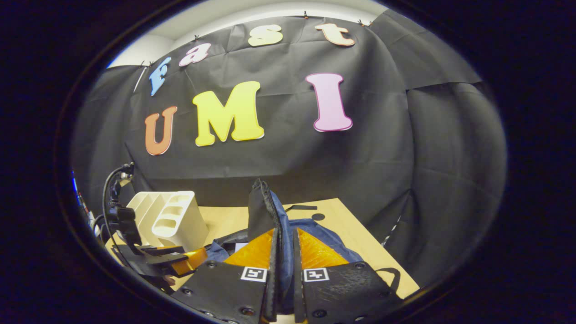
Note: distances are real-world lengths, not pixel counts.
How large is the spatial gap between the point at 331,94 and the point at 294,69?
239 mm

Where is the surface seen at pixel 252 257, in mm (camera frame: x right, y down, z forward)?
(-25, 75, 78)

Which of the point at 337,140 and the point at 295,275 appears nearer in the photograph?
the point at 295,275

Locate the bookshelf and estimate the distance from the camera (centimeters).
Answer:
(171, 218), 29.2 centimeters

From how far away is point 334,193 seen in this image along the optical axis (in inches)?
27.06

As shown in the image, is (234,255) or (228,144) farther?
(228,144)

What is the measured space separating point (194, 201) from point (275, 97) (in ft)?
1.915

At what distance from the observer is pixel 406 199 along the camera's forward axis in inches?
21.42

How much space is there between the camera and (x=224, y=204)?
655 mm

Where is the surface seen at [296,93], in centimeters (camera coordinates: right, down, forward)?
(3.9, -34.9, 58.3)

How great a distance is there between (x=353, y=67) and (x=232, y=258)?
0.834 meters

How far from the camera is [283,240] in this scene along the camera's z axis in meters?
0.107

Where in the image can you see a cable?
[105,189]

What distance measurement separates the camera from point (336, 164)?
635mm

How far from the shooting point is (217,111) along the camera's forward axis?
59.6 cm

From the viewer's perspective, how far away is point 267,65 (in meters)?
0.576

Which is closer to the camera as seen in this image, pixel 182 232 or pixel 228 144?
pixel 182 232

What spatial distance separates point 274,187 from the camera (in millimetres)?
650

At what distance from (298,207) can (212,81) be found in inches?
33.52
